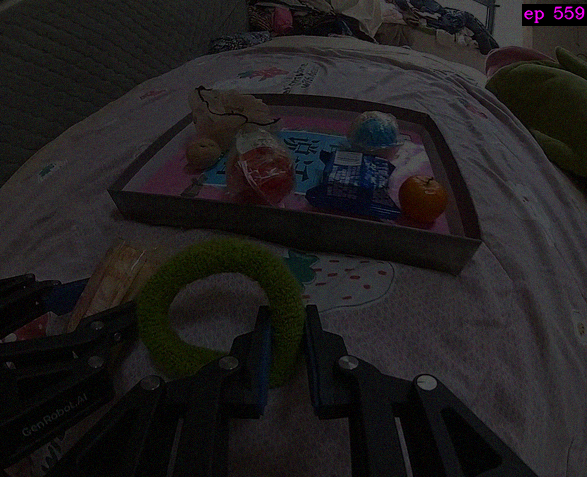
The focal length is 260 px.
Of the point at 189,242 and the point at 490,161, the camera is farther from the point at 490,161.
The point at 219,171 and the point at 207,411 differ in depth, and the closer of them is the point at 207,411.
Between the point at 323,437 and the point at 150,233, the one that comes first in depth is the point at 323,437.
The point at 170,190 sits 220 millimetres from the camera.
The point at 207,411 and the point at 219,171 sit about 219 millimetres from each other.
